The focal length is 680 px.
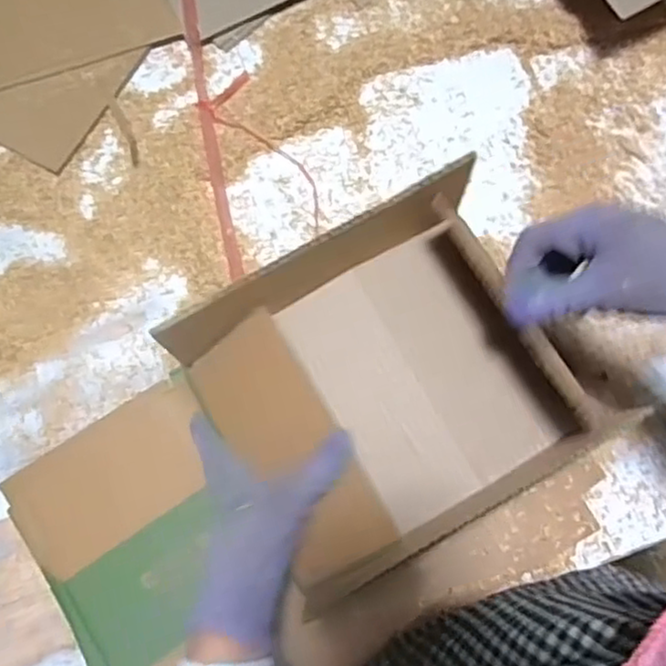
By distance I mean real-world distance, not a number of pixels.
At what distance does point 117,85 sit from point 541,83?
459mm

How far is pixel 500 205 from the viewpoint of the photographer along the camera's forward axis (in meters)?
0.697

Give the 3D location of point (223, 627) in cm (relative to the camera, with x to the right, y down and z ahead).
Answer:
(-6.3, 17.0, 39.1)

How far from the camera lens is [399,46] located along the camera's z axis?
0.743 meters

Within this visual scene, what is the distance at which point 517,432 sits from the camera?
495 mm

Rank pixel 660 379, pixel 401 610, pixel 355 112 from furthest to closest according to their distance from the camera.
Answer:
pixel 355 112
pixel 660 379
pixel 401 610

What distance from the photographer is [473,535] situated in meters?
0.554

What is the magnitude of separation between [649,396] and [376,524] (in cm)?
32.9

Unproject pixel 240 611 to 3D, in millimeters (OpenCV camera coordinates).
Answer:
(-54, 164, 398)

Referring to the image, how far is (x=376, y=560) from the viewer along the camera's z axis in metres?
0.472

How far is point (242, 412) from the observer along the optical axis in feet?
1.607

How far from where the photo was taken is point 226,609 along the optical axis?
15.57 inches

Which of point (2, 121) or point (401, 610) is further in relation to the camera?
point (2, 121)

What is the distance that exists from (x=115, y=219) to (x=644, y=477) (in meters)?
0.579

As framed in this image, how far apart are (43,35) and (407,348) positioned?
56.6 cm

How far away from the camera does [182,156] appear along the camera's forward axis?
2.344ft

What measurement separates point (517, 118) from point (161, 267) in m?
0.405

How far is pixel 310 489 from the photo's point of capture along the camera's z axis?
1.434ft

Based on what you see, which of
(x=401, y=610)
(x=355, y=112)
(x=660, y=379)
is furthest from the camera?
(x=355, y=112)

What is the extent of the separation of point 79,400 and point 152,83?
1.158 feet

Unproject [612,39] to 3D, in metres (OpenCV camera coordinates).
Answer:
(0.300, -0.315, 0.726)

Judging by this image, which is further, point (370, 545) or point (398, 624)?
point (398, 624)
